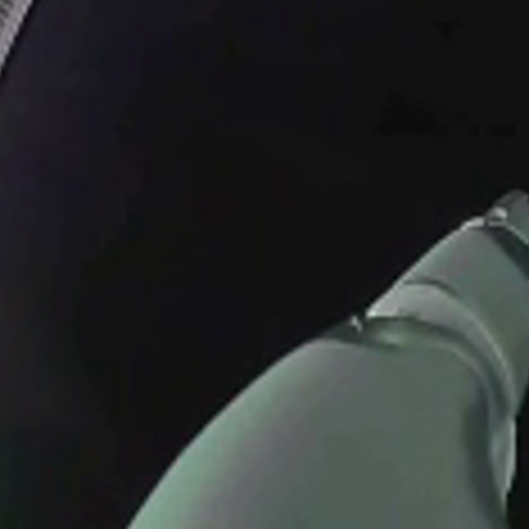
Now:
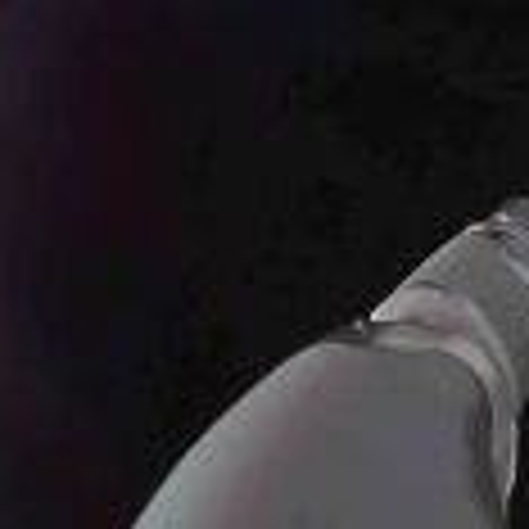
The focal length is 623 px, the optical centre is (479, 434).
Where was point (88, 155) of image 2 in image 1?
[119, 178]
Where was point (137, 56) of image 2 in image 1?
[168, 79]
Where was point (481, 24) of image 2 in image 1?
[513, 49]
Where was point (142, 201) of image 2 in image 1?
[175, 224]
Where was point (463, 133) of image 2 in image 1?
[497, 158]
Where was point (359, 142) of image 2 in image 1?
[393, 167]
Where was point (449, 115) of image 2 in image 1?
[483, 140]
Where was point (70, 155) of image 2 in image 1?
[101, 178]
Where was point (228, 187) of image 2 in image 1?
[261, 212]
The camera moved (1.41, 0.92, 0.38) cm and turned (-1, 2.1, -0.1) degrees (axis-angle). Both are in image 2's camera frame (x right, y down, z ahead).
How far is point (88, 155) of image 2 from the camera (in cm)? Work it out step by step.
In image 1: (119, 178)
Lens distortion: too large to triangulate
Depth by eye ≈ 77.9 cm
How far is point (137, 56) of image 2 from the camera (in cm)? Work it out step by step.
In image 1: (168, 79)
Lens distortion: too large to triangulate
Depth by eye ≈ 79.3 cm
